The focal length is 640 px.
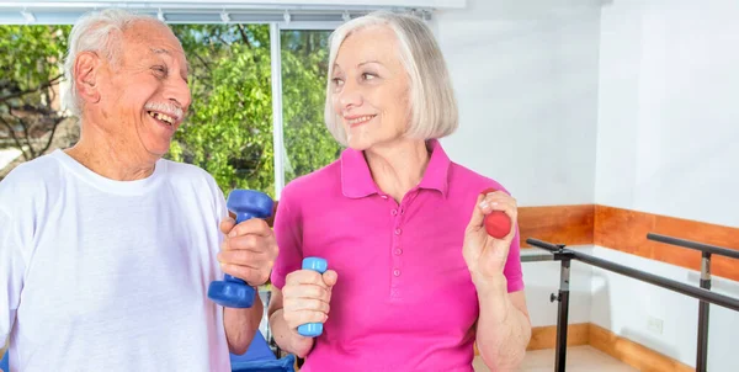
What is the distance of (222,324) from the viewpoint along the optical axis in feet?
4.05

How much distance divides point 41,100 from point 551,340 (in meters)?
3.57

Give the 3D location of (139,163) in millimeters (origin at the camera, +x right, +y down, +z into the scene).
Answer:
(-404, -40, 1120)

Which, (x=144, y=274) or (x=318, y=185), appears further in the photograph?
(x=318, y=185)

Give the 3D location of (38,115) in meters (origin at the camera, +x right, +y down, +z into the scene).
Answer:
(-1.95, -0.42, 3.76)

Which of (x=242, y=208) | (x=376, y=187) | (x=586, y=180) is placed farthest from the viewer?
(x=586, y=180)

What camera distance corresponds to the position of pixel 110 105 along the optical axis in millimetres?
1097

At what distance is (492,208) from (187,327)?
0.58 metres

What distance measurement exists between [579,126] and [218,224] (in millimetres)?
3528

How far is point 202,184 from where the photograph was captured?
123cm

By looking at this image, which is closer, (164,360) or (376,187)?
(164,360)

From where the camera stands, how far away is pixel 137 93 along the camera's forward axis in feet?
3.59

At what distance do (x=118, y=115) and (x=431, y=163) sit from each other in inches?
25.1

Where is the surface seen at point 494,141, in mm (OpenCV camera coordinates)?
(797, -286, 4062)

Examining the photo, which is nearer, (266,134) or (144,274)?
(144,274)

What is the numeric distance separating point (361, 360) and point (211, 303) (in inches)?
12.5

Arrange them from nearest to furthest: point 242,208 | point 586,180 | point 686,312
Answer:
point 242,208, point 686,312, point 586,180

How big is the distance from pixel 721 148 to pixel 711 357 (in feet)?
3.71

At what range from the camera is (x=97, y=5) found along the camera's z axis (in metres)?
3.30

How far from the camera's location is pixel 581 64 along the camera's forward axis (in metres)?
4.23

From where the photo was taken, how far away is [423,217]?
132cm

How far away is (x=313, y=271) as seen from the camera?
1.14 metres

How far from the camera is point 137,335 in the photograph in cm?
109
